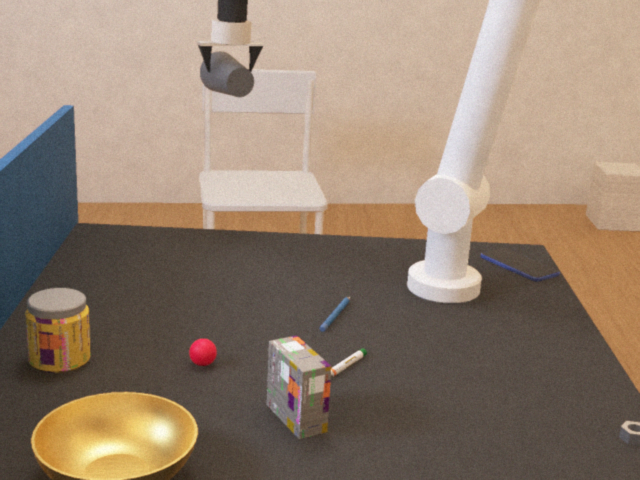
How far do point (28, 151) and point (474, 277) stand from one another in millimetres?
800

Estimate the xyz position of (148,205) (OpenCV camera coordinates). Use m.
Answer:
(-0.839, -0.169, 4.597)

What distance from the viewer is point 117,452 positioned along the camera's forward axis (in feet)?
3.804

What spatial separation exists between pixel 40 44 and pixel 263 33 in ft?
3.360

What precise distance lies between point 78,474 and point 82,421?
7.8 centimetres

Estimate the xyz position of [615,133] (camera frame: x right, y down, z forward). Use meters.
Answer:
(1.534, -0.553, 4.877)

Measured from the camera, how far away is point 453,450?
1211 millimetres

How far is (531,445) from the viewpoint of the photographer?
4.043 feet

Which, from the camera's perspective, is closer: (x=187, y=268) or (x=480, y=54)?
(x=480, y=54)

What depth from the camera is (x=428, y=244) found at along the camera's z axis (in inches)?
65.62

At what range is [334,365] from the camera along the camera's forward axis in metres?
1.412

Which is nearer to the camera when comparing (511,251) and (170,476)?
(170,476)

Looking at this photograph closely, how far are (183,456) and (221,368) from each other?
0.325 m

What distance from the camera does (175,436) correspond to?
3.801ft

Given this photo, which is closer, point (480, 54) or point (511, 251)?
point (480, 54)

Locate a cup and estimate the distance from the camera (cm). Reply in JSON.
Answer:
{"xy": [227, 75], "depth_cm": 173.4}

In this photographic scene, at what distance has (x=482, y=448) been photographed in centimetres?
121.9

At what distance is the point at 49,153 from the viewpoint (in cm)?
170.1

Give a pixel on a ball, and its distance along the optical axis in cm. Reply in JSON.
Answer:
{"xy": [203, 352], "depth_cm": 136.7}
